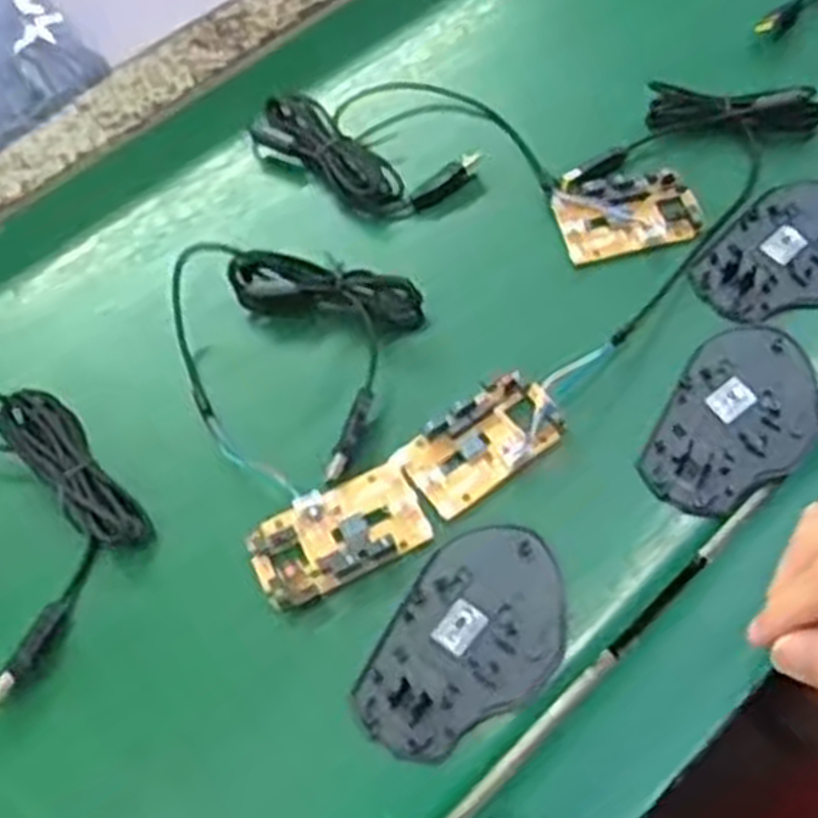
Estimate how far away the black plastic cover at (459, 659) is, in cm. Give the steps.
Endpoints: (543, 539), (392, 756)
Real size: about 11.5 cm
Size in the image = sqrt((543 - 392)^2 + (756 - 539)^2) = 264 px
Focal length: about 1080 px
Distance = focal length * real size / size in the image = 1080 * 11.5 / 264 = 47.0 cm
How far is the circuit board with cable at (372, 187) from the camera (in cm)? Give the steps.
Endpoints: (256, 121), (703, 230)
Real size: about 25.8 cm
Size in the image = sqrt((703 - 256)^2 + (230 - 121)^2) = 460 px
Distance = focal length * real size / size in the image = 1080 * 25.8 / 460 = 60.6 cm
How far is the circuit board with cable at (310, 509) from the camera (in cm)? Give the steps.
Endpoints: (261, 252), (289, 611)
Real size: about 17.1 cm
Size in the image = sqrt((289 - 261)^2 + (611 - 252)^2) = 360 px
Distance = focal length * real size / size in the image = 1080 * 17.1 / 360 = 51.3 cm
